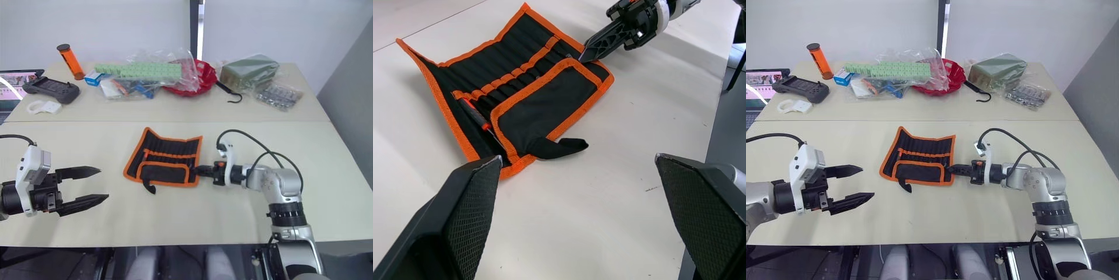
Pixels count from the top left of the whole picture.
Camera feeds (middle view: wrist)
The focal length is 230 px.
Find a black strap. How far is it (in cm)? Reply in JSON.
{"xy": [558, 147], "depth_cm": 23.3}
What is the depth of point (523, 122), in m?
0.238
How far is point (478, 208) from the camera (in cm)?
7.6
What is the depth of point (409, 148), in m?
0.211
